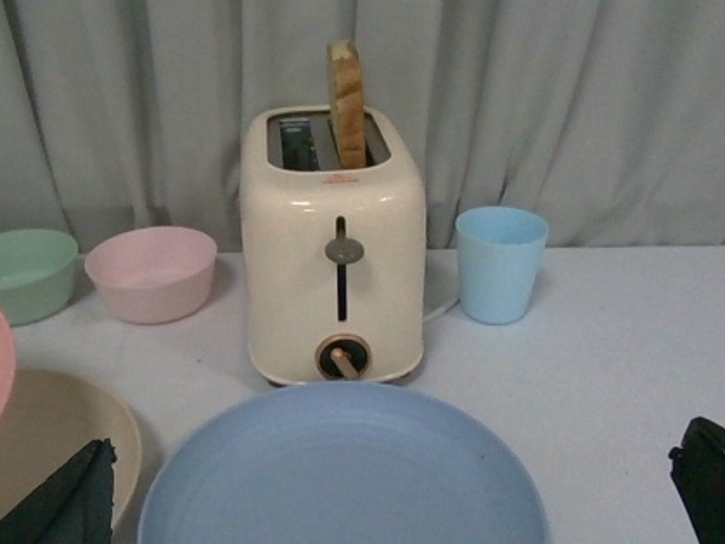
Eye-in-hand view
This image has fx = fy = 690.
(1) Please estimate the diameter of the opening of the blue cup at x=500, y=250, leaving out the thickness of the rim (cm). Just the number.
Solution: 7.1
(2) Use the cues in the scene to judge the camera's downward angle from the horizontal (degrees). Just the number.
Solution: 29
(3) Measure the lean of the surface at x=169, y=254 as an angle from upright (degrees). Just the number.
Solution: 24
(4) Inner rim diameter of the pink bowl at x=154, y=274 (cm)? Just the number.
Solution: 10.8
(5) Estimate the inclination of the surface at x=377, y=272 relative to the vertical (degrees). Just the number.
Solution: 5
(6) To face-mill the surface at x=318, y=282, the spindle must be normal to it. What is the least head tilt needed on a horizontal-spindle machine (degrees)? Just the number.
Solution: 4
